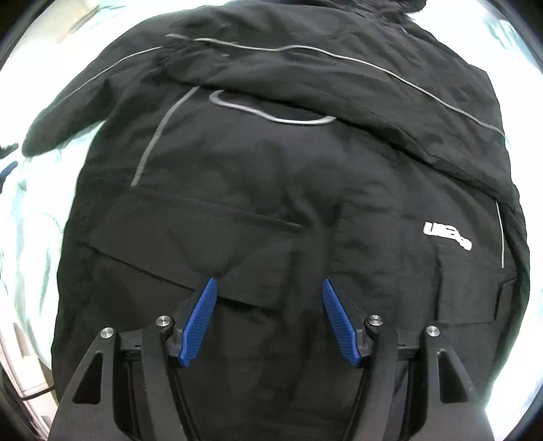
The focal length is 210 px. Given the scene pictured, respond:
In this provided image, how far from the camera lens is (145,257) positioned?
5.60 inches

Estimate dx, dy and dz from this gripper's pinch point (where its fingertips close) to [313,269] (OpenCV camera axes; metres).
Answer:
(0.029, -0.005, 0.014)

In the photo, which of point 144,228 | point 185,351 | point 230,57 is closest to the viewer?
point 185,351

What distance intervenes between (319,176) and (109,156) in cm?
22.2

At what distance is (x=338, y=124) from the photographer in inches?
6.65

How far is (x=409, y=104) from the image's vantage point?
6.59 inches

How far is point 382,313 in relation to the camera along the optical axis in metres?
0.13

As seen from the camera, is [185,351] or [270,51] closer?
[185,351]

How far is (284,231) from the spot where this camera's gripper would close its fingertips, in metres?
0.04

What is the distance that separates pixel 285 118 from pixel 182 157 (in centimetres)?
9.9

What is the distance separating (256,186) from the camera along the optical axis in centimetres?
15.9

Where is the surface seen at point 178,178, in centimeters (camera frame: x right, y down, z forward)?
(-7.9, -3.9, 16.3)

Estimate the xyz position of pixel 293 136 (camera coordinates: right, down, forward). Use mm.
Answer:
(20, -74, 165)

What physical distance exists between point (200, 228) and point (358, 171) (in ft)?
0.43

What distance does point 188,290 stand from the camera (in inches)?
5.37

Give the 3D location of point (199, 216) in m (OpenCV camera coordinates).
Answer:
(-0.054, -0.006, 0.151)

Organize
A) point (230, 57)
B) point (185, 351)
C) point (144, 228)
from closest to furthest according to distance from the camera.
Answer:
point (185, 351) < point (144, 228) < point (230, 57)

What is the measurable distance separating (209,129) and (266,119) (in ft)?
0.17

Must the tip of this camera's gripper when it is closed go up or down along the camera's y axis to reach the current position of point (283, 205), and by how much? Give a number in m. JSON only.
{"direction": "up", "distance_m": 0.050}

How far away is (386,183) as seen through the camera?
15.5 cm

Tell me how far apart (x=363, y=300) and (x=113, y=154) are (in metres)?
0.28

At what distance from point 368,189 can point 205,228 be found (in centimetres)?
13.1

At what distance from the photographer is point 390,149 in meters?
0.16

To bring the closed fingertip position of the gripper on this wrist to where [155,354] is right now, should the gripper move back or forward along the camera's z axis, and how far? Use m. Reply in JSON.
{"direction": "back", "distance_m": 0.076}

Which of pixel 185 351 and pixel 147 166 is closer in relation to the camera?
pixel 185 351

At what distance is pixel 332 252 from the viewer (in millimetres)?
146

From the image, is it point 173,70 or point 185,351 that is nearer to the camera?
point 185,351
